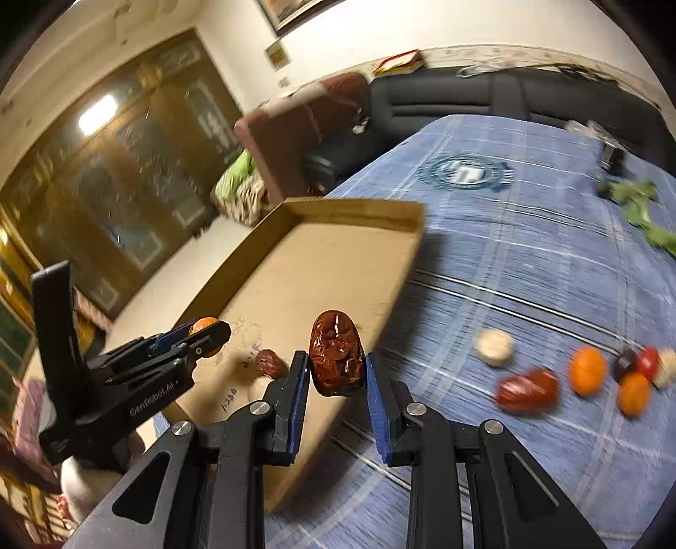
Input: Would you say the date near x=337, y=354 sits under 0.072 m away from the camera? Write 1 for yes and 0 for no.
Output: 0
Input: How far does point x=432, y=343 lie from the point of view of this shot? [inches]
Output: 7.6
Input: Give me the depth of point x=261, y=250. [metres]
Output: 0.333
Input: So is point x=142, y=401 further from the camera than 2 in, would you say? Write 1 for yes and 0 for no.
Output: 1
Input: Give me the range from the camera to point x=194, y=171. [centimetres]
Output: 266.4
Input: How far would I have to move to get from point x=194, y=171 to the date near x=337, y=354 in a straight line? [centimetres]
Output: 344.6
